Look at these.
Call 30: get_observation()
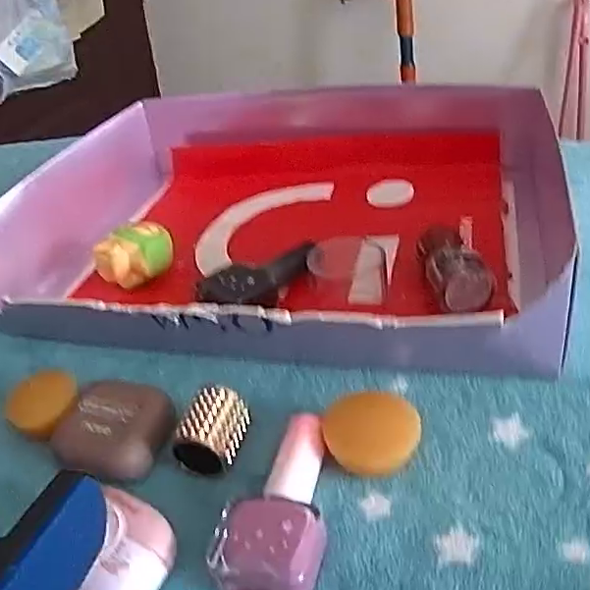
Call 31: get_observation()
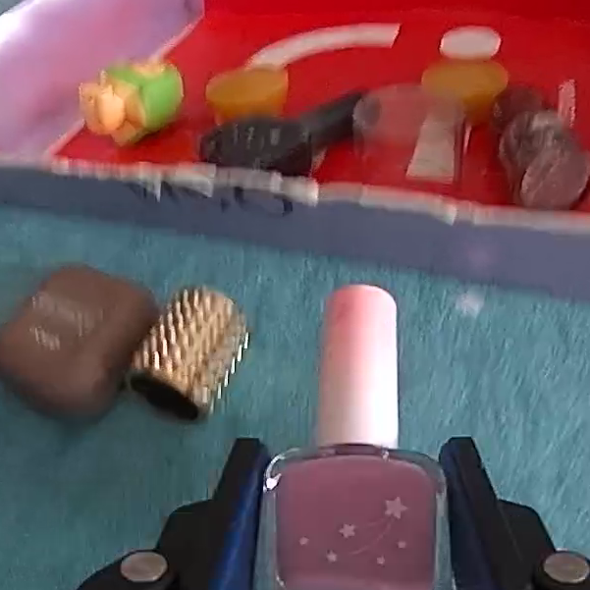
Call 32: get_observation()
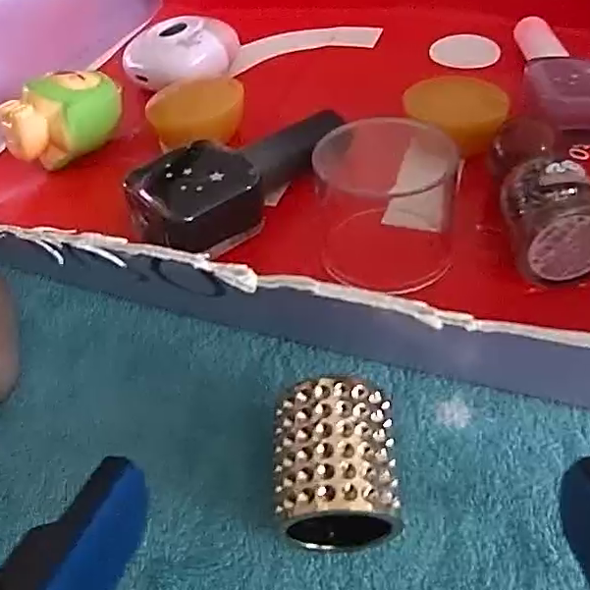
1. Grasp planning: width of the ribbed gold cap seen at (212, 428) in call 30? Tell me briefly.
The ribbed gold cap seen at (212, 428) in call 30: about 1.0 inches.
